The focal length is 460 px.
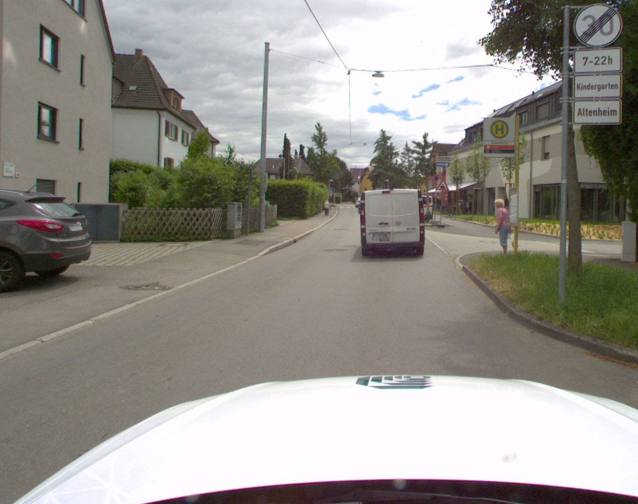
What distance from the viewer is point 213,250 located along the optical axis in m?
14.4

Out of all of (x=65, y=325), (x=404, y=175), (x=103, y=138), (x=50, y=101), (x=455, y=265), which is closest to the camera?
(x=65, y=325)

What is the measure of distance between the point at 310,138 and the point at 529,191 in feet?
157

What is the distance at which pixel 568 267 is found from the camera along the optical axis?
6809 mm

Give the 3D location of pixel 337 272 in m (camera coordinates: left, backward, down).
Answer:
(-0.49, -10.39, 0.44)

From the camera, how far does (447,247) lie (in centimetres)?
1557

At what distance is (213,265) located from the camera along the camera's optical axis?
12.1 meters

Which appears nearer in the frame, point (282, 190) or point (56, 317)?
point (56, 317)

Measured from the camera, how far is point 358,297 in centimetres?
750

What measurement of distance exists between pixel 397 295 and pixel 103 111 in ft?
70.6

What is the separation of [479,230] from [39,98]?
21.3m

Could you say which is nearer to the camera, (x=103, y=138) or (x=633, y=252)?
(x=633, y=252)

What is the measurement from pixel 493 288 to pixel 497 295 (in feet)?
1.88

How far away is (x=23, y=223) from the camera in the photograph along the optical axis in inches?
335

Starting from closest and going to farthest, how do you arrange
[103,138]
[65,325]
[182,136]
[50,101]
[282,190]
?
[65,325], [50,101], [103,138], [282,190], [182,136]

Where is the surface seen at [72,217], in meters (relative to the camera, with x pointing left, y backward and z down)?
(4.41, -9.16, -0.68)

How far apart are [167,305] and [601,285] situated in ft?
21.3

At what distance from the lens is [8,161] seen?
53.1 feet

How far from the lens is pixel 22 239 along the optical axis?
27.6 ft

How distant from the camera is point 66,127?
20037mm

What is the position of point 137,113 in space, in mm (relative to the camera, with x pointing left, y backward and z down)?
(13411, -36106, -10477)

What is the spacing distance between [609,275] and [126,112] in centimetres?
3671
